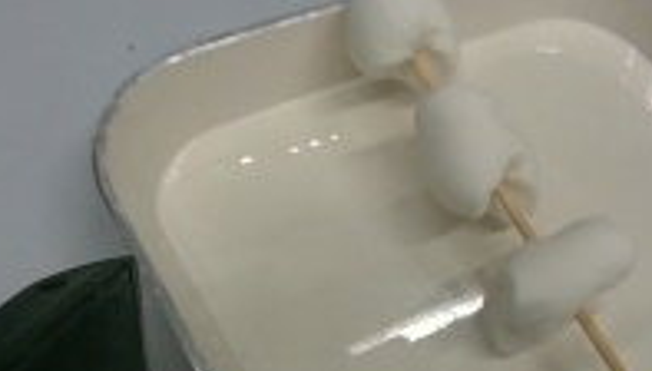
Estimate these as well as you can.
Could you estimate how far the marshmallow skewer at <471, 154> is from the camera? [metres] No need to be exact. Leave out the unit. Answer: 0.14
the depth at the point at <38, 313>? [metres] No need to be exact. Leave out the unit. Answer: 0.08
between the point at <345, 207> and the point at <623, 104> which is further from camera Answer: point at <623, 104>
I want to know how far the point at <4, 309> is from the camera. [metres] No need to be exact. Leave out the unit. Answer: 0.08
